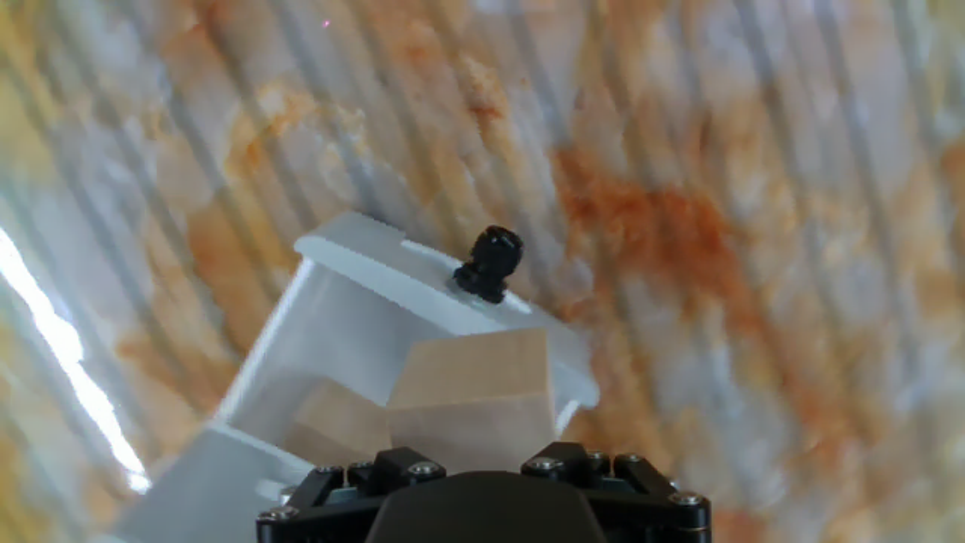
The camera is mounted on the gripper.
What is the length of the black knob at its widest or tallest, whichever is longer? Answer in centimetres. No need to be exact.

4 cm

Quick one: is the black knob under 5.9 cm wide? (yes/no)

yes

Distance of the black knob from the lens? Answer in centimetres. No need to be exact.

34 cm

